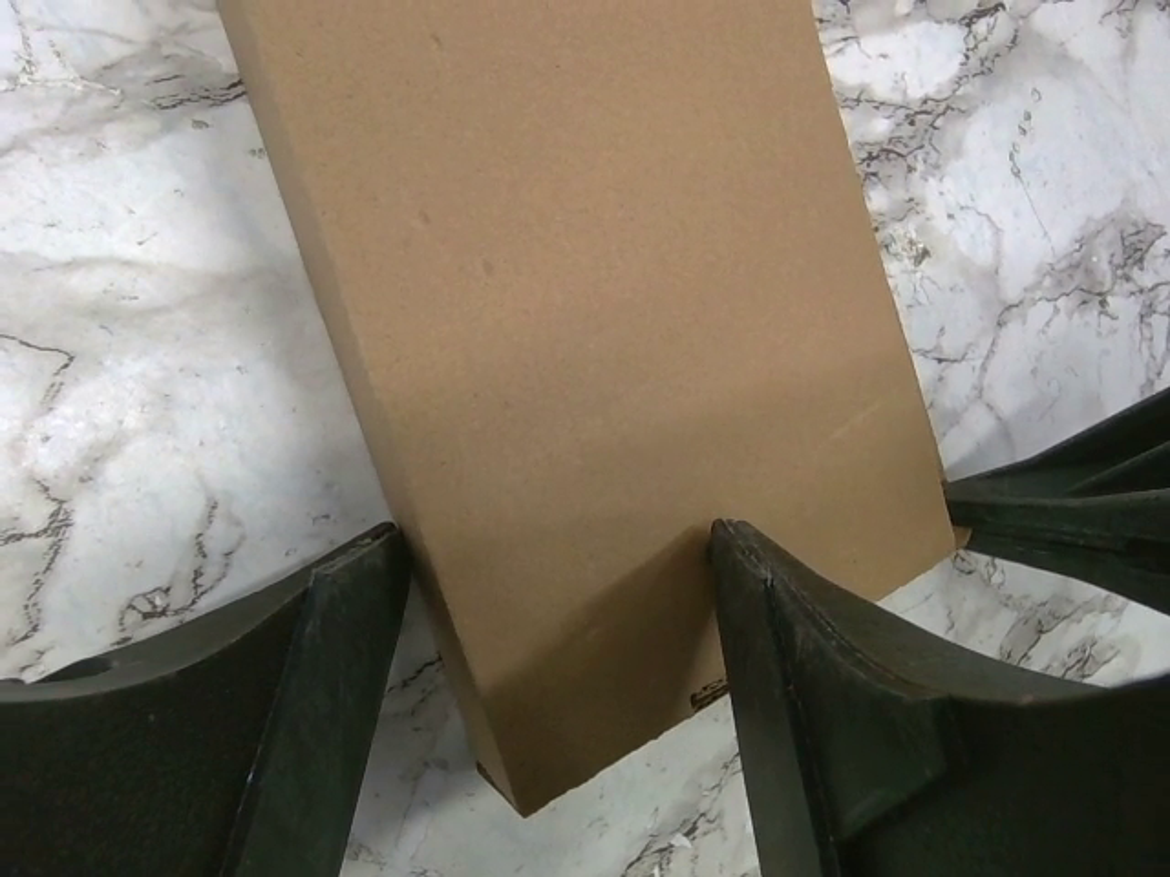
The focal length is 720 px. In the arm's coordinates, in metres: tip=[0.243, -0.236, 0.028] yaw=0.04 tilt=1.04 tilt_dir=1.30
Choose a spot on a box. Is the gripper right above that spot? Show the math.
Box: pixel (582, 220)
Spot straight below the gripper: (557, 537)
Offset right in the picture ≈ 0.000 m
Offset up in the picture ≈ 0.063 m
Picture right, in the arm's axes = (cos(yaw), sin(yaw)) = (cos(0.04), sin(0.04)) = (0.999, 0.040)
Picture up, in the arm's axes = (-sin(yaw), cos(yaw)) = (-0.040, 0.999)
Move = offset right × picture right + offset up × picture up = 0.000 × (0.999, 0.040) + 0.063 × (-0.040, 0.999) = (-0.003, 0.063) m
New position = tip + move = (0.243, -0.236) + (-0.003, 0.063) = (0.240, -0.173) m
Distance to move = √((-0.003)² + 0.063²) = 0.063 m
Lined up (within 0.02 m)? 0.063 ≥ 0.02, so no
